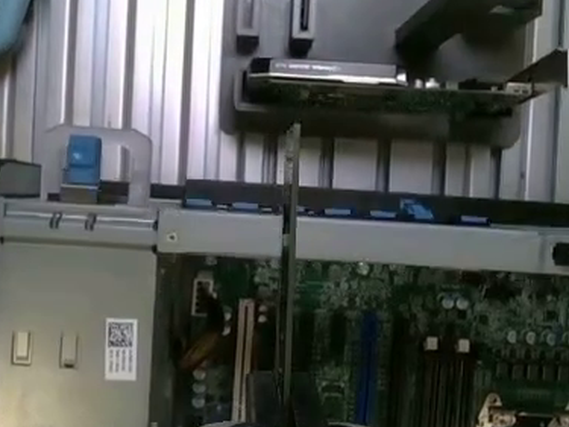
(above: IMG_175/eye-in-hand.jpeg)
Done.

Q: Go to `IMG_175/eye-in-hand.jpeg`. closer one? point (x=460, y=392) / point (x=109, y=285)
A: The nearer one is point (x=109, y=285).
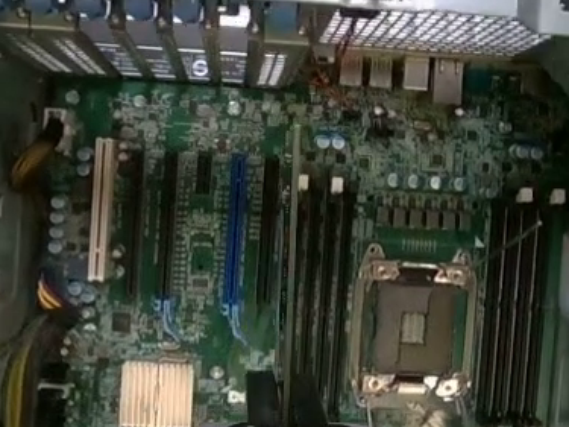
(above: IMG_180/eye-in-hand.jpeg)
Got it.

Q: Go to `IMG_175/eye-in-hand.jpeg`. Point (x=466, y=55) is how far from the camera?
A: 417 mm from the camera.
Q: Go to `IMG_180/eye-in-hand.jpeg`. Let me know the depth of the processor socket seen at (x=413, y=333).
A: 381 mm.
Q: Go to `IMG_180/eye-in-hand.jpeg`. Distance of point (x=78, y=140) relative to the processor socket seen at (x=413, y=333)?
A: I get 240 mm.
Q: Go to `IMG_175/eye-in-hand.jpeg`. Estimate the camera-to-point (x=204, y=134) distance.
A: It's 405 mm away.
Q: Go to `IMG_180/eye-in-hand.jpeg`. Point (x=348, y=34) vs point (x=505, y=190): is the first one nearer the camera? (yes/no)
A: yes
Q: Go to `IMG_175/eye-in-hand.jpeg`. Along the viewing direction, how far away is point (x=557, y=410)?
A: The camera is 413 mm from point (x=557, y=410).
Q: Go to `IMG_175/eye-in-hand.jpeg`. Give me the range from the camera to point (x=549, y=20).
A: Close to 430 mm.
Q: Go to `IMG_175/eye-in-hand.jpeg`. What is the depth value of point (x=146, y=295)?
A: Its depth is about 241 mm.
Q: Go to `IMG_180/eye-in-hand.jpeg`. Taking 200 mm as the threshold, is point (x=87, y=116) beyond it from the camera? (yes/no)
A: yes
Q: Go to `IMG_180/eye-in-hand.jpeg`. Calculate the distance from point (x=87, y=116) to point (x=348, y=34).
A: 171 mm or so.
